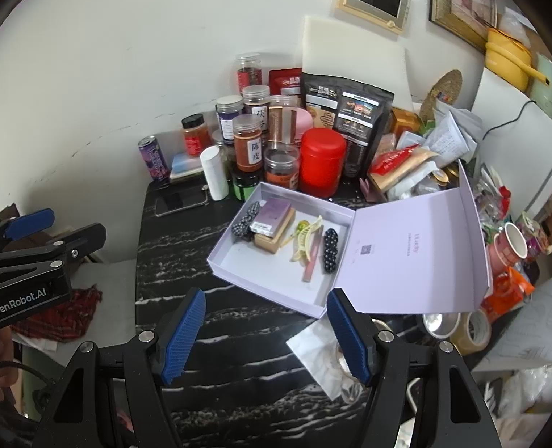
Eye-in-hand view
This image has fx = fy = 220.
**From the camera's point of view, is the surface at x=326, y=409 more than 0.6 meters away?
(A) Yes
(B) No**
(B)

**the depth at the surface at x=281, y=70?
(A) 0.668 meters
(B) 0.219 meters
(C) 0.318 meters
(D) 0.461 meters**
(D)

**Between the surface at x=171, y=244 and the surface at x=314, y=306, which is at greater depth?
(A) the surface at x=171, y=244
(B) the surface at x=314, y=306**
(A)

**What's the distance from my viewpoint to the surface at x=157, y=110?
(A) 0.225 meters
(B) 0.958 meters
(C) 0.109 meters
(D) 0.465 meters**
(D)

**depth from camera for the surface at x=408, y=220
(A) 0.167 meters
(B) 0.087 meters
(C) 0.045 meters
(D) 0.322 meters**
(D)

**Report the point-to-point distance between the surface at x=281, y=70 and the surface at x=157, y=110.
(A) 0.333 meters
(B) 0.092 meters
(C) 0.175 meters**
(A)

